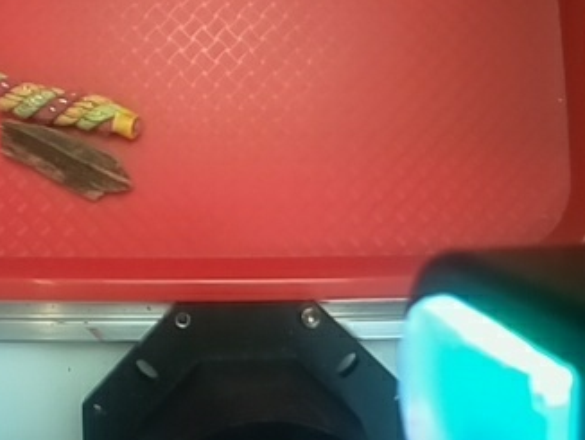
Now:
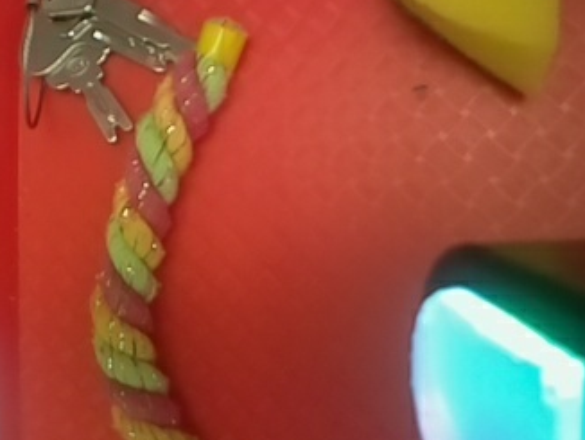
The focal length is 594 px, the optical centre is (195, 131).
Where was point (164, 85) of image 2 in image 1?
out of view
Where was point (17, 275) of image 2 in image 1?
out of view
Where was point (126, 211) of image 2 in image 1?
out of view
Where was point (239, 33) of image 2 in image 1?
out of view
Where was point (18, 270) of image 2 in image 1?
out of view
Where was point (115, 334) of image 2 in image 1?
out of view
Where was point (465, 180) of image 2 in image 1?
out of view
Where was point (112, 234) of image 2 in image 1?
out of view
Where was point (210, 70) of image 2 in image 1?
out of view
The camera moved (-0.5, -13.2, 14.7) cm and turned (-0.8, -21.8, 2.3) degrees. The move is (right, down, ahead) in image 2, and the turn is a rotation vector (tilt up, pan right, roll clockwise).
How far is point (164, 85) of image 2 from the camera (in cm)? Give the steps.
Match in image 1: out of view, so can't triangulate
Estimated depth ≈ 16.3 cm
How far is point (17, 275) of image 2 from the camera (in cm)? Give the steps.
Match in image 1: out of view, so can't triangulate
Estimated depth ≈ 18.5 cm
